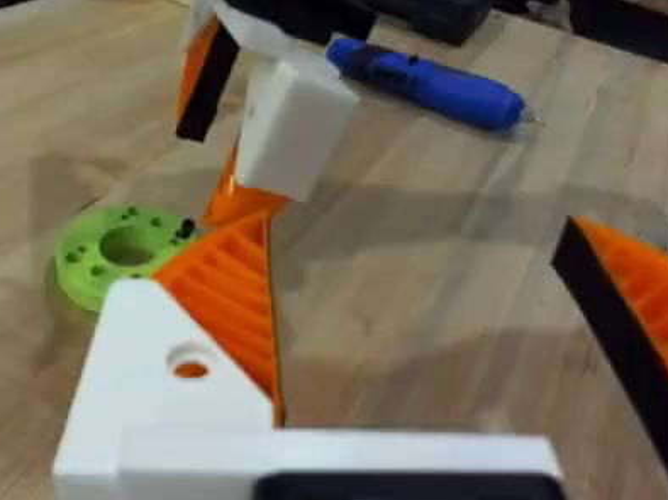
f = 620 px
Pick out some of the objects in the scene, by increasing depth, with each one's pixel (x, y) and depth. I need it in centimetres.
green round disc: [102, 246]; 38.5 cm
blue electric screwdriver: [465, 97]; 60.1 cm

